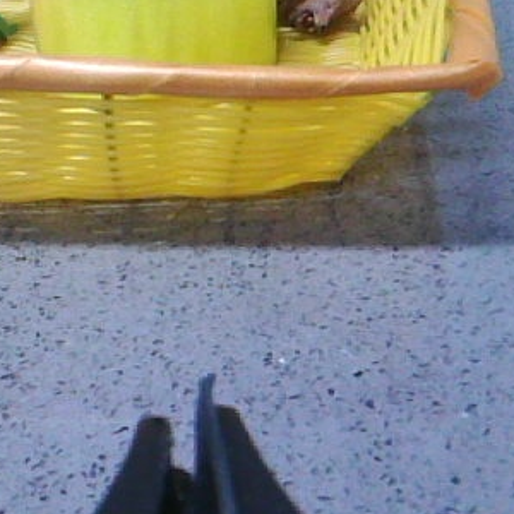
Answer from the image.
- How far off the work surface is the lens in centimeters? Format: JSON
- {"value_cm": 14.9}
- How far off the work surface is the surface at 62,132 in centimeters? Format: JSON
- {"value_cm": 4.1}
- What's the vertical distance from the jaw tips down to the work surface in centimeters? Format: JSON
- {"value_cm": 5.9}
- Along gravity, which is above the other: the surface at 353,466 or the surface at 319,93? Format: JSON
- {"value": "surface at 319,93"}
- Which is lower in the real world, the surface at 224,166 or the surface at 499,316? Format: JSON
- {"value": "surface at 499,316"}
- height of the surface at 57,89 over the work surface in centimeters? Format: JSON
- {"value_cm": 5.9}
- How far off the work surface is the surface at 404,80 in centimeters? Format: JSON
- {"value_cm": 5.6}
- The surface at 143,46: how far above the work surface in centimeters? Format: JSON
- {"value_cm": 3.7}
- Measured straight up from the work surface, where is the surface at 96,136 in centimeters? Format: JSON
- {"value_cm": 3.9}
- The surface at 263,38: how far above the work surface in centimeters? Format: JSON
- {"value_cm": 2.7}
